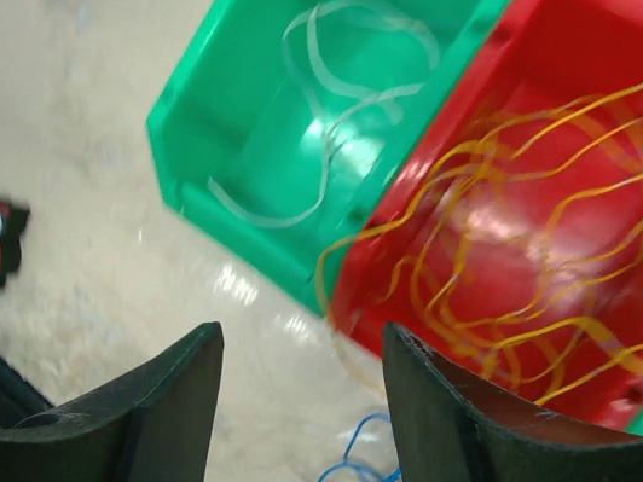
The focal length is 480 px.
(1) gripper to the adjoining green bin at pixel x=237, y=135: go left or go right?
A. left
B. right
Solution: A.
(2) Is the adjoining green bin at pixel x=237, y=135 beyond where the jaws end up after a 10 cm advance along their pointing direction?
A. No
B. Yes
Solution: B.
